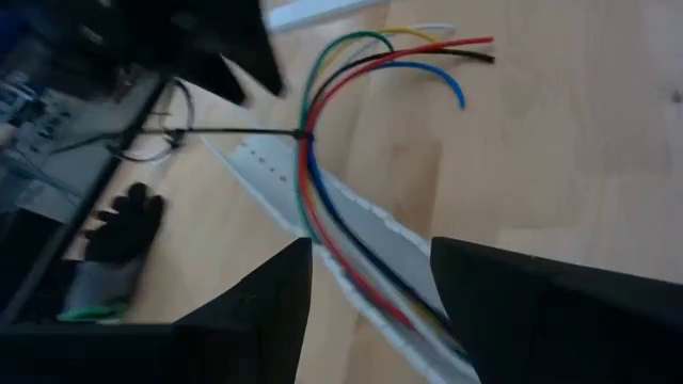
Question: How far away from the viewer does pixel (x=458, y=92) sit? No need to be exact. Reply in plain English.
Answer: The range from the camera to pixel (x=458, y=92) is 29 cm.

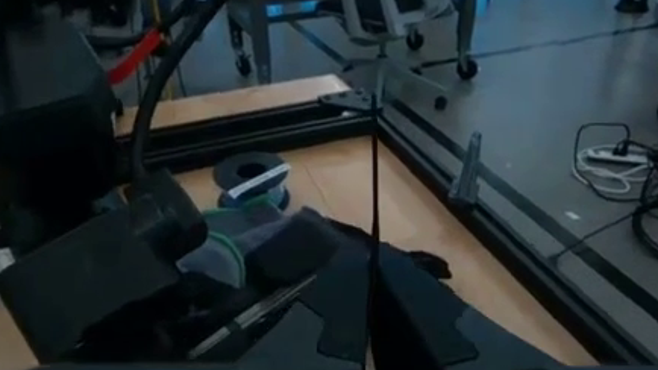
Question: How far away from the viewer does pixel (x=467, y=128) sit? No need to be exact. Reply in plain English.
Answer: The range from the camera to pixel (x=467, y=128) is 226 cm.

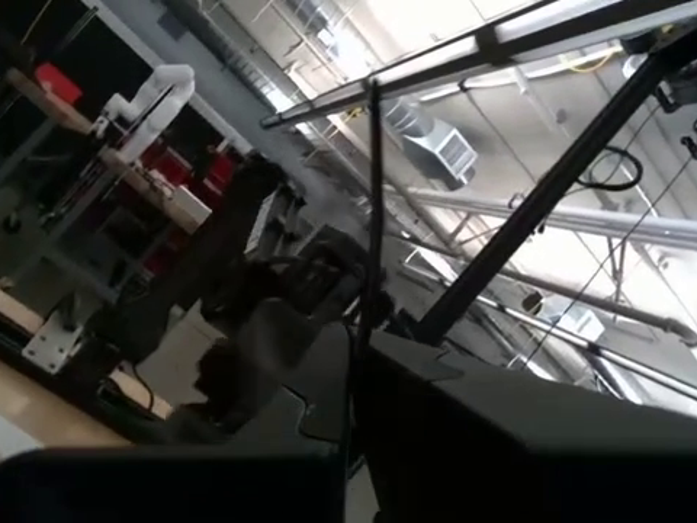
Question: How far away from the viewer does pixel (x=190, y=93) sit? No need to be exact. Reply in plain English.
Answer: The range from the camera to pixel (x=190, y=93) is 243 cm.

